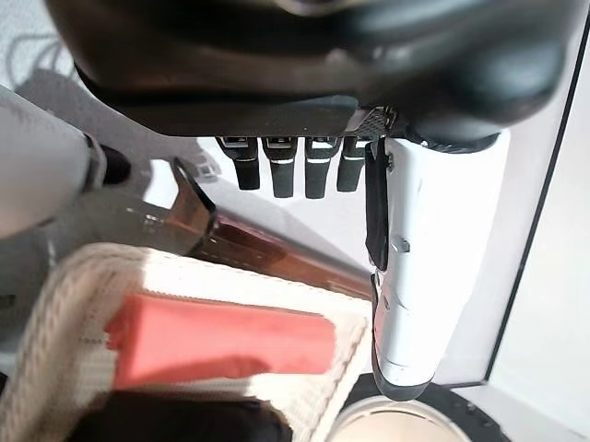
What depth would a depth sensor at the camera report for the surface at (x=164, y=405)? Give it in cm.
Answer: 27.6
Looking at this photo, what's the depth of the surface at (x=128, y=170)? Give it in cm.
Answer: 53.2
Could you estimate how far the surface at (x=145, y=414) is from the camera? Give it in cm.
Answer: 26.3
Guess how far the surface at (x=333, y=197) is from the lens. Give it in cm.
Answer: 80.6
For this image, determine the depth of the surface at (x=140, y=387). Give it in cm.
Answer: 27.0
